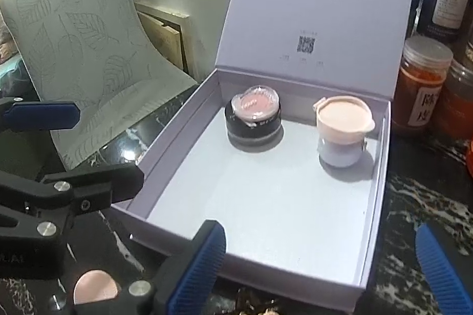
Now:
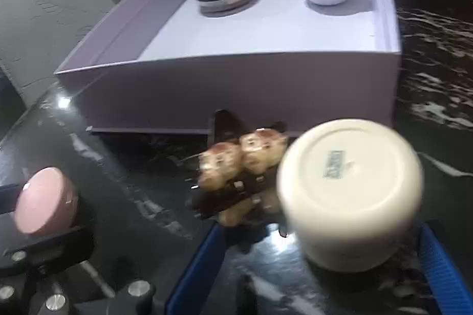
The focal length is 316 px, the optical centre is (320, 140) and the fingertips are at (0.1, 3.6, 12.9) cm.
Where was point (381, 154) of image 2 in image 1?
out of view
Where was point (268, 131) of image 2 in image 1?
out of view
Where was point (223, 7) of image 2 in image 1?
[250, 142]
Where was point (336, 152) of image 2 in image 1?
out of view
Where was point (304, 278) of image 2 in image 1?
out of view
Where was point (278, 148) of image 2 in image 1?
out of view
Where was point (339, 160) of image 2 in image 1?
out of view
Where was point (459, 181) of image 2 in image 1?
out of view
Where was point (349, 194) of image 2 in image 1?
out of view
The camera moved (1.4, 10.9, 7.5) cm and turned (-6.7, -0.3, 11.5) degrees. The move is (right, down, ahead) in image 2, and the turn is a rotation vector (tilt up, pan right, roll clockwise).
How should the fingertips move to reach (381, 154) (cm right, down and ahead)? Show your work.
Same point in image 1: out of view, so can't triangulate
Depth by eye ≈ 11.2 cm
Right of the camera = (x - centre x) · depth / focal length = (381 - 320) · 11.2 / 316 = 2.2 cm
Down from the camera = (y - centre y) · depth / focal length = (154 - 140) · 11.2 / 316 = 0.5 cm
Offset = (right, down, depth) - fingertips = (2.2, 0.5, 11.2) - (0.1, 3.6, 12.9) = (2.1, -3.1, -1.7) cm
Between the fingers? no
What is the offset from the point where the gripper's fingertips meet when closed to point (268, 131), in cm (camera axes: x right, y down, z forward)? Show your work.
Same point in image 1: out of view, so can't triangulate
Depth by eye ≈ 13.5 cm
Right of the camera = (x - centre x) · depth / focal length = (268 - 320) · 13.5 / 316 = -2.2 cm
Down from the camera = (y - centre y) · depth / focal length = (131 - 140) · 13.5 / 316 = -0.4 cm
Offset = (right, down, depth) - fingertips = (-2.2, -0.4, 13.5) - (0.1, 3.6, 12.9) = (-2.3, -4.0, 0.6) cm
Between the fingers? no
